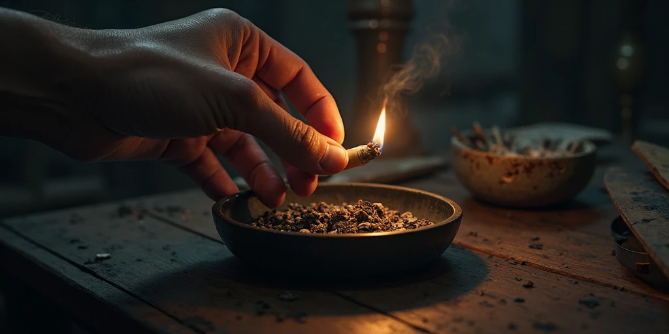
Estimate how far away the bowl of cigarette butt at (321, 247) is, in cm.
50.6
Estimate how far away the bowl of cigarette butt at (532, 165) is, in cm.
64.9
